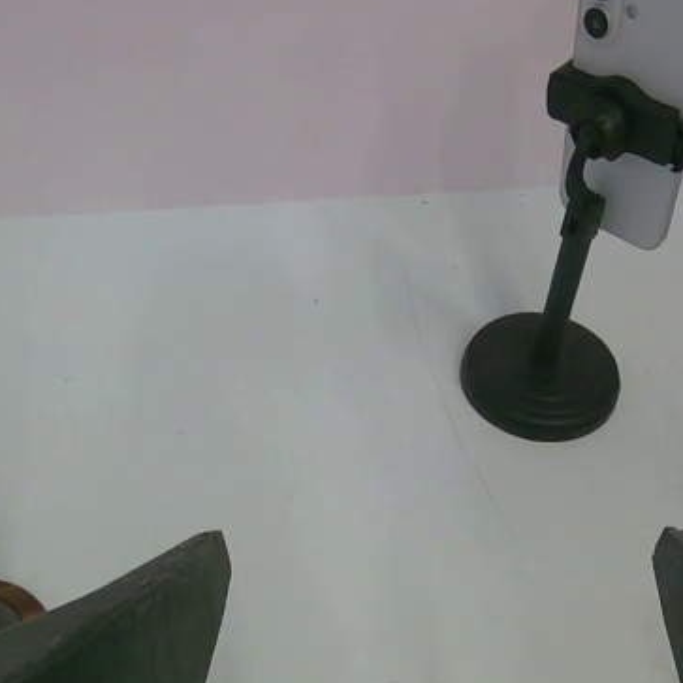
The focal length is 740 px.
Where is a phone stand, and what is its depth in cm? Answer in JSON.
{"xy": [539, 373], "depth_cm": 50.7}
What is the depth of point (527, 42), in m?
0.562
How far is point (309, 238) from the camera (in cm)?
59.8
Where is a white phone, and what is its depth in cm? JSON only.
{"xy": [651, 34], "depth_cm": 33.7}
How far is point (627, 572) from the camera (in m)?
0.439
